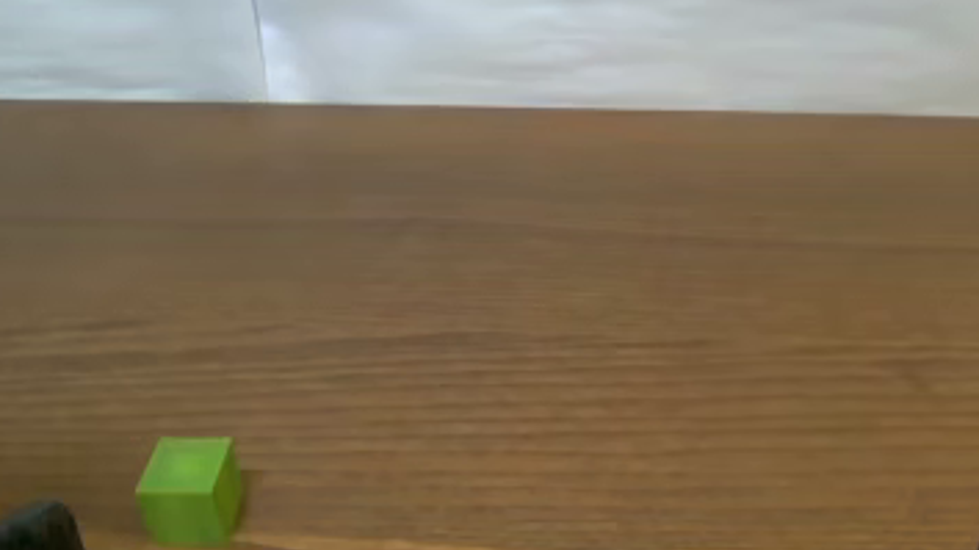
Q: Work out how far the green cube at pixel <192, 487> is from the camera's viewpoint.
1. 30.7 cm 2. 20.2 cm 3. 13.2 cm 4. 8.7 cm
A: 1
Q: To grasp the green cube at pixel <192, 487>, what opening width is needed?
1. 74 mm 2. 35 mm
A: 2
